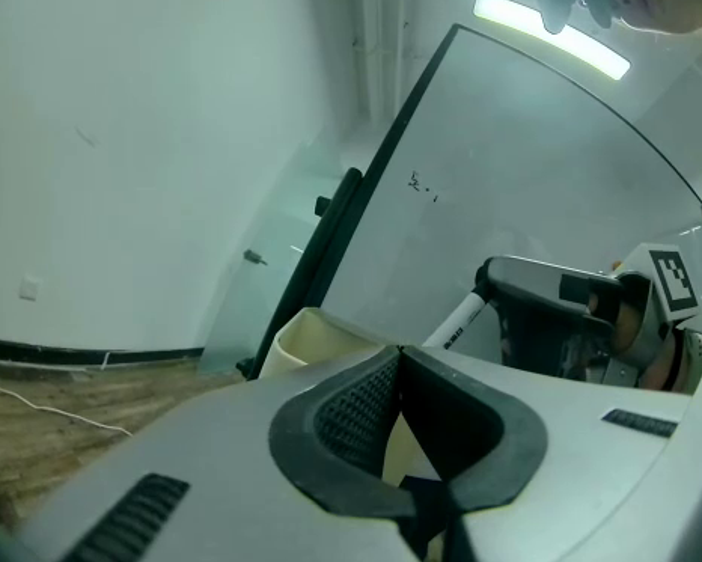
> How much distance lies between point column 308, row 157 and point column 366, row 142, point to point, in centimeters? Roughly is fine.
95 centimeters
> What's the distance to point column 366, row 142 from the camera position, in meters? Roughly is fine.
2.62 meters
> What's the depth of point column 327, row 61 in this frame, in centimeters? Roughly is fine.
156 centimeters
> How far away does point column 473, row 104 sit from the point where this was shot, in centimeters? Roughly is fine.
28 centimeters
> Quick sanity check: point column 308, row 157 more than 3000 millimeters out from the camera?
no
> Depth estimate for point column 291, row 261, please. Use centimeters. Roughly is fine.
264 centimeters
